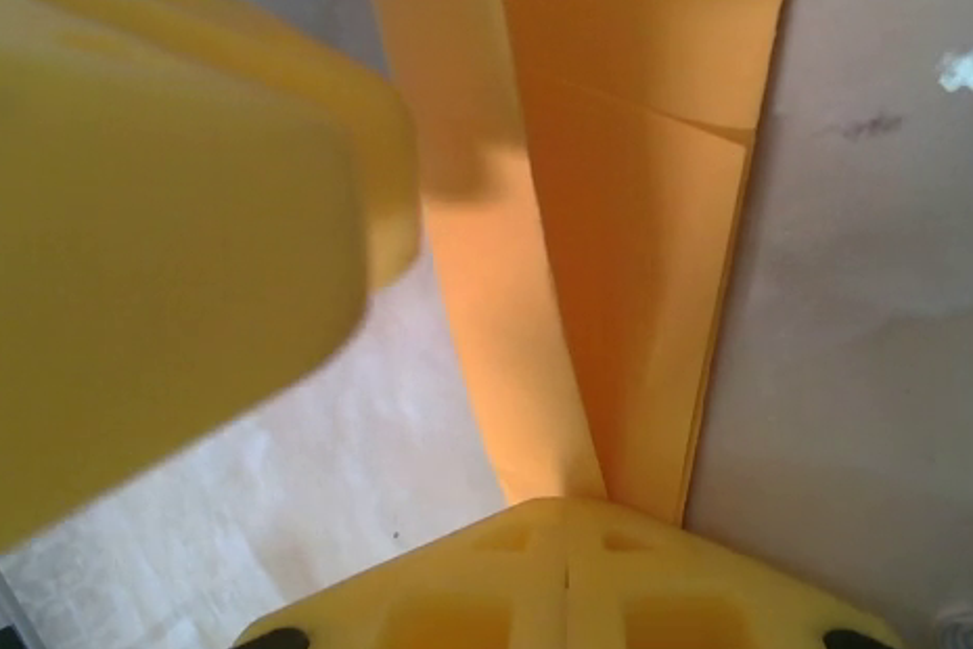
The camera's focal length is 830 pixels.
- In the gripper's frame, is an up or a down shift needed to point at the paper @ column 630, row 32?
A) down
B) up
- B
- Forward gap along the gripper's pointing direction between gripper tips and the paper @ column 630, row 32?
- 0.7 centimetres
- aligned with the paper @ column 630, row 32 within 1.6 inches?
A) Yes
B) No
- B
